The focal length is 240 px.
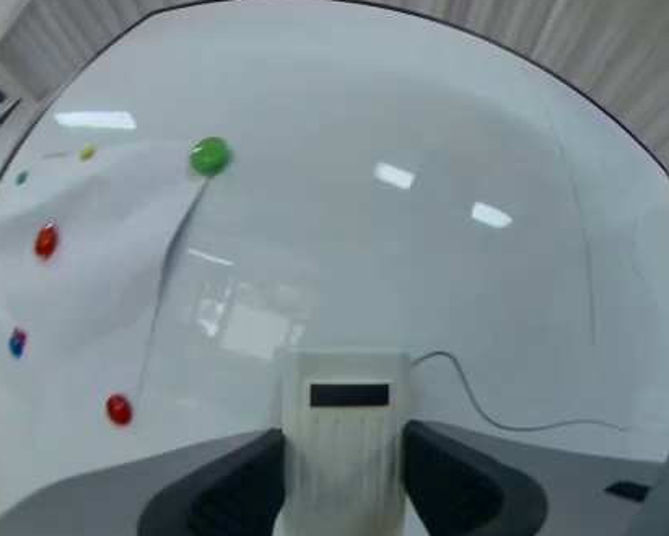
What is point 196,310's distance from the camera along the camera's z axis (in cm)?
13.8

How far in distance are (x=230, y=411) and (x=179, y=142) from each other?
213mm

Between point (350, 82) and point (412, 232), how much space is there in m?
0.176

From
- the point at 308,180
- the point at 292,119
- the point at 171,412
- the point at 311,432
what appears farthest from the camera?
the point at 292,119

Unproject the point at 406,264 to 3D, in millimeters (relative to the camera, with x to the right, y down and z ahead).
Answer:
(46, -3, 153)

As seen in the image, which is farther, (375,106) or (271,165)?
(375,106)

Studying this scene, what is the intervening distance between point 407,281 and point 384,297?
19mm

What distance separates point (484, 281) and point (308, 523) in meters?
0.172

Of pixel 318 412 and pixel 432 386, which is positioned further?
pixel 432 386

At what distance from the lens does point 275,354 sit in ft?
0.430

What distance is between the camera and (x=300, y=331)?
0.447 feet

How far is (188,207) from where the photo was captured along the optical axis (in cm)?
16.1

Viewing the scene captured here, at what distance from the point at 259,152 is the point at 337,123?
0.069 metres

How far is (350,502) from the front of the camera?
0.073 meters

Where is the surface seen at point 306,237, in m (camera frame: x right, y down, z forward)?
(-0.018, -0.020, 0.157)

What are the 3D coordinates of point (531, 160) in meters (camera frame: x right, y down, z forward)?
(0.197, -0.116, 0.202)

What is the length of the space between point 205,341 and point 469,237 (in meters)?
0.188

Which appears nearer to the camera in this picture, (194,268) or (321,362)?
(321,362)

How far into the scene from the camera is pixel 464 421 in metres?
0.120

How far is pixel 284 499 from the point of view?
0.240 ft

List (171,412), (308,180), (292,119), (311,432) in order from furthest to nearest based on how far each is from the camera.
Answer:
(292,119), (308,180), (171,412), (311,432)

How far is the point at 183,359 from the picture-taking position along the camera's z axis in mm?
127

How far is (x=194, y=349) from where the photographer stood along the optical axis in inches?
5.11
